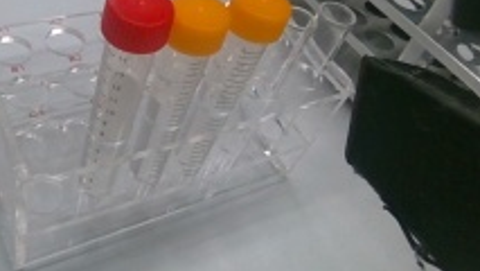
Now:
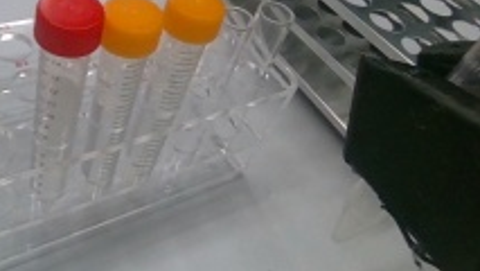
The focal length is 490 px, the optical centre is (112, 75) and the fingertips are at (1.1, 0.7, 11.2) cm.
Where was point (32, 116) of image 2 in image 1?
[87, 111]
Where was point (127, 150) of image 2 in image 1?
[177, 148]
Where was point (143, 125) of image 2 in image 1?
[196, 124]
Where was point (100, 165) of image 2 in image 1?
[150, 163]
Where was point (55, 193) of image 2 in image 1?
[104, 189]
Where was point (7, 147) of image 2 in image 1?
[62, 142]
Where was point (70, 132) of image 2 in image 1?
[127, 128]
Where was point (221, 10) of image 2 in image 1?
[287, 9]
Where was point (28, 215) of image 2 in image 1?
[75, 211]
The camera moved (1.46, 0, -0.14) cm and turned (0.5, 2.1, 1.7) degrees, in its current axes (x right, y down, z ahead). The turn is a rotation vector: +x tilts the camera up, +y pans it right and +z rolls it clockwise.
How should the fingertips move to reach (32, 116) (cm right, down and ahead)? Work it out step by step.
Same point in image 1: (87, 111)
Lens distortion: small
With the camera's turn undone = (87, 111) rotated by (-0.5, -2.1, -1.7) degrees = (70, 116)
Parallax in x = 70 − 32 = 38 px
Pixels from centre = 70 − 112 = -42 px
Depth = (focal length × move right − pixels from centre × move ahead) / parallax = (490 × 1.46 − (-42) × (-0.14)) / 38 = (715.4 − 5.88) / 38 = 709.52 / 38 = 18.7 cm
Right of the camera = (x − centre x) × depth / focal length = (32 − 112) × 18.7 / 490 = -3.1 cm
Down from the camera = (y − centre y) × depth / focal length = (116 − 75) × 18.7 / 490 = 1.6 cm
From the fingertips = (right, down, depth) − fingertips = (-3.1, 1.6, 18.7) − (1.1, 0.7, 11.2) = (-4.2, 0.9, 7.5) cm
If I closed now, would that point be between the fingertips? no
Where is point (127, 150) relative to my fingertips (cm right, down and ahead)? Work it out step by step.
Same point in image 1: (177, 148)
Lens distortion: small
With the camera's turn undone = (177, 148) rotated by (-0.5, -2.1, -1.7) degrees = (161, 150)
Parallax in x = 161 − 127 = 34 px
Pixels from centre = 161 − 112 = 49 px
Depth = (focal length × move right − pixels from centre × move ahead) / parallax = (490 × 1.46 − 49 × (-0.14)) / 34 = (715.4 − (-6.86)) / 34 = 722.26 / 34 = 21.2 cm
Right of the camera = (x − centre x) × depth / focal length = (127 − 112) × 21.2 / 490 = 0.6 cm
Down from the camera = (y − centre y) × depth / focal length = (150 − 75) × 21.2 / 490 = 3.2 cm
From the fingertips = (right, down, depth) − fingertips = (0.6, 3.2, 21.2) − (1.1, 0.7, 11.2) = (-0.5, 2.5, 10.0) cm
If I closed now, would that point be between the fingertips? no
